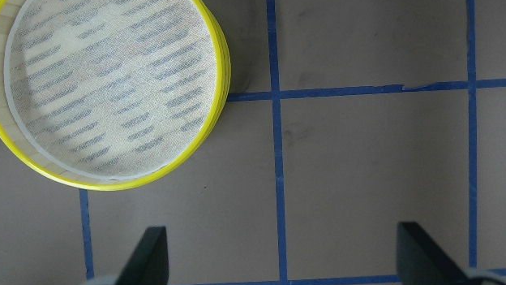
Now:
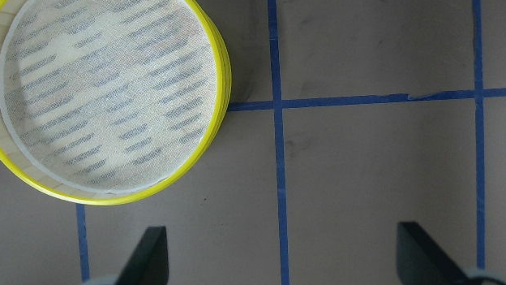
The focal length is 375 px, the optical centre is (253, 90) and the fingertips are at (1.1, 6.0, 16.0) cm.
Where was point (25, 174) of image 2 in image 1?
[31, 160]
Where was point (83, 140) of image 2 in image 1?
[88, 129]
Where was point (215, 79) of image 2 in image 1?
[215, 70]
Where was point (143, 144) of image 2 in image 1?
[145, 133]
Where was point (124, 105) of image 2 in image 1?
[127, 94]
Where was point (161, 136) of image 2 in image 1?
[163, 124]
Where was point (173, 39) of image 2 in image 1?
[174, 30]
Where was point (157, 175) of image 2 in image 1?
[159, 162]
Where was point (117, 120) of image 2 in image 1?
[119, 109]
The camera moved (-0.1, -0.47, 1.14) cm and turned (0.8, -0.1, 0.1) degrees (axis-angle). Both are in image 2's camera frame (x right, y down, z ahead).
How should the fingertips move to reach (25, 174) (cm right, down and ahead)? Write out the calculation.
Match in image 1: (31, 160)
Lens distortion: small
Corrected for the turn = (31, 160) rotated by (-0.8, 0.1, -0.1) degrees = (31, 166)
Disparity in y = 166 - 174 = -8 px, too small to triangulate
Depth by eye ~ 32.6 cm
Right of the camera = (x - centre x) * depth / focal length = (25 - 253) * 32.6 / 375 = -19.8 cm
Down from the camera = (y - centre y) * depth / focal length = (174 - 90) * 32.6 / 375 = 7.3 cm
From the fingertips = (right, down, depth) - fingertips = (-19.8, 7.3, 32.6) - (1.1, 6.0, 16.0) = (-20.9, 1.3, 16.6) cm
Between the fingers? no
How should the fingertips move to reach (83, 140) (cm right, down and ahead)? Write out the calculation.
Match in image 1: (88, 129)
Lens distortion: small
Corrected for the turn = (88, 129) rotated by (-0.8, 0.1, -0.1) degrees = (89, 135)
Disparity in x = 89 - 83 = 6 px, too small to triangulate
Depth by eye ~ 35.8 cm
Right of the camera = (x - centre x) * depth / focal length = (83 - 253) * 35.8 / 375 = -16.2 cm
Down from the camera = (y - centre y) * depth / focal length = (140 - 90) * 35.8 / 375 = 4.8 cm
From the fingertips = (right, down, depth) - fingertips = (-16.2, 4.8, 35.8) - (1.1, 6.0, 16.0) = (-17.3, -1.2, 19.8) cm
Between the fingers? no
